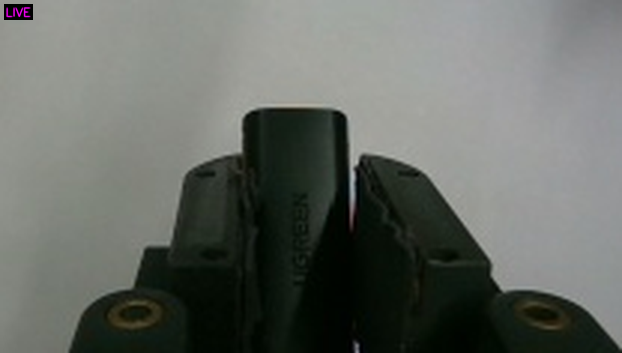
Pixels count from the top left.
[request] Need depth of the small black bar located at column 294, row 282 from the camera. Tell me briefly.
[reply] Depth: 9cm.
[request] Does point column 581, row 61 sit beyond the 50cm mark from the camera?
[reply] No.
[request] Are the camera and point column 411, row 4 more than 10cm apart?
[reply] Yes.
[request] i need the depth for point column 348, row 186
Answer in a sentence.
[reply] The depth is 10cm.
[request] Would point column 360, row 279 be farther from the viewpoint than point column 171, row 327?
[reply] Yes.
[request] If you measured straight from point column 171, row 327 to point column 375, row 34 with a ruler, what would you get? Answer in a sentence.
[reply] They're about 18cm apart.
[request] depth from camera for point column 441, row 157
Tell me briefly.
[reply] Around 22cm.
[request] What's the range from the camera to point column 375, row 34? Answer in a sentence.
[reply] Its depth is about 24cm.
